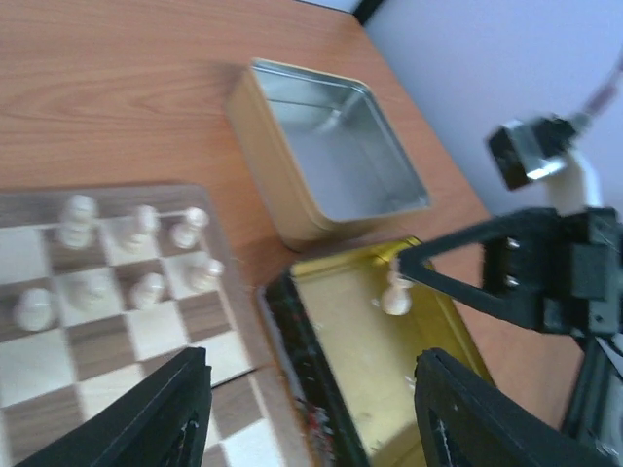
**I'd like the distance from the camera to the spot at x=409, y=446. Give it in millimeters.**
312 mm

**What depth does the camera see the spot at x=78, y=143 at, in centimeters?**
27.9 cm

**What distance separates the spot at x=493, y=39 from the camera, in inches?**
24.7 in

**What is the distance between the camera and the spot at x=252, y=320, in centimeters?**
26.3 cm

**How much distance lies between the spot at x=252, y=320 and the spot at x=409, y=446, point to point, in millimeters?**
175 mm

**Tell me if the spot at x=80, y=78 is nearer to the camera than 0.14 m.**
No

